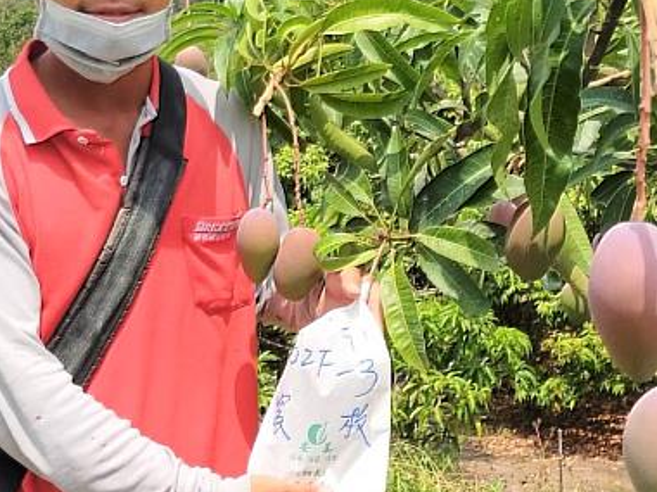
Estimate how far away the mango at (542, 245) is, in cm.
109.5
